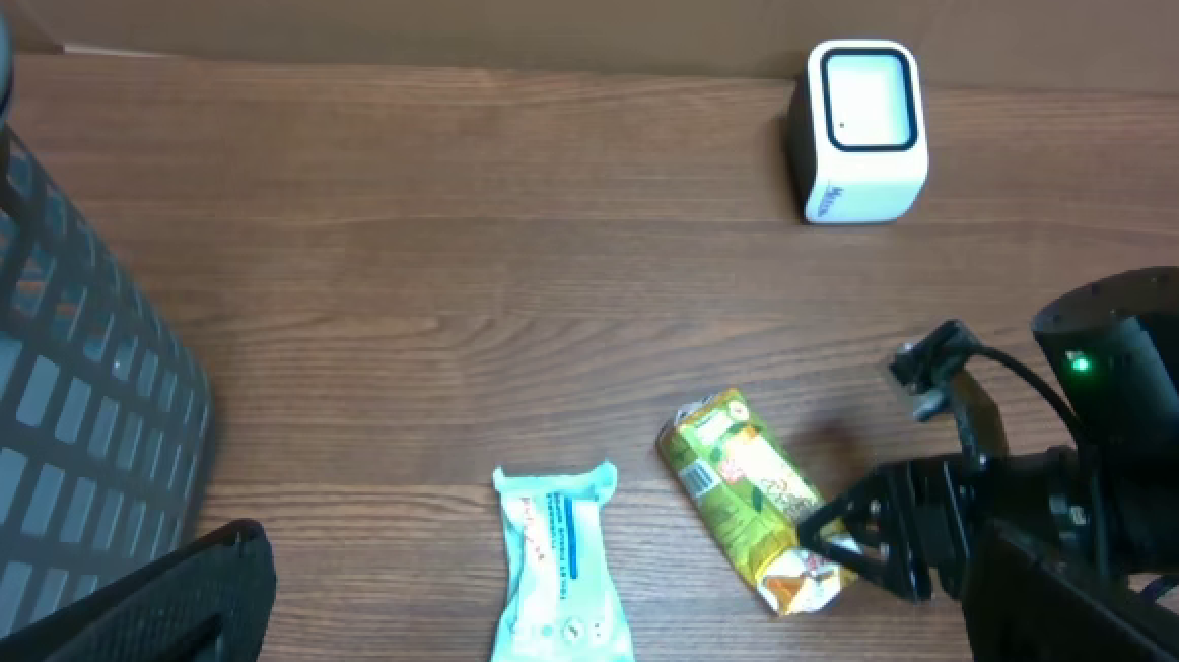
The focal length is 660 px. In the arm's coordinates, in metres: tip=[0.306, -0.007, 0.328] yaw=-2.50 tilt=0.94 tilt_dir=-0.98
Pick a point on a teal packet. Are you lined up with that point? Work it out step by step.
Teal packet: at (561, 646)
Spot straight below the gripper: (561, 638)
Offset right in the image ≈ 0.001 m
Offset up in the image ≈ -0.004 m
Image right, in the arm's axes = (cos(yaw), sin(yaw)) = (cos(-2.50), sin(-2.50)) = (-0.801, -0.598)
Image up, in the arm's axes = (-sin(yaw), cos(yaw)) = (0.598, -0.801)
Move = offset right * image right + offset up * image up = 0.001 * (-0.801, -0.598) + (-0.004) * (0.598, -0.801) = (-0.003, 0.003) m
Target = tip + move = (0.306, -0.007) + (-0.003, 0.003) = (0.303, -0.004) m
Length of the move = sqrt((-0.003)^2 + 0.003^2) = 0.004 m
Lined up (within 0.02 m)? 0.004 < 0.02, so yes
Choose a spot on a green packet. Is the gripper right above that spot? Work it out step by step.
Green packet: at (747, 486)
Spot straight below the gripper: (561, 638)
Offset right in the image ≈ 0.108 m
Offset up in the image ≈ 0.084 m
Image right, in the arm's axes = (cos(yaw), sin(yaw)) = (cos(-2.50), sin(-2.50)) = (-0.801, -0.598)
Image up, in the arm's axes = (-sin(yaw), cos(yaw)) = (0.598, -0.801)
Move = offset right * image right + offset up * image up = 0.108 * (-0.801, -0.598) + 0.084 * (0.598, -0.801) = (-0.036, -0.132) m
Target = tip + move = (0.306, -0.007) + (-0.036, -0.132) = (0.270, -0.139) m
Length of the move = sqrt((-0.036)^2 + (-0.132)^2) = 0.137 m
Lined up (within 0.02 m)? 0.137 >= 0.02, so no
